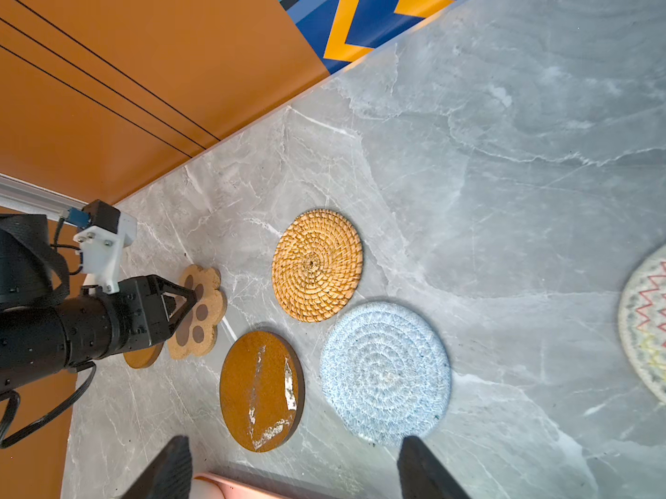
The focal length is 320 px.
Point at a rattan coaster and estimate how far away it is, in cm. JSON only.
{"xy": [317, 260], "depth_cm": 31.2}
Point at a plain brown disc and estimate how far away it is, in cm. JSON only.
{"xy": [261, 379], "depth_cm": 31.9}
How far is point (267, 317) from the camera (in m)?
0.343
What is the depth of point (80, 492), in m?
0.517
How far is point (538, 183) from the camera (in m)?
0.218
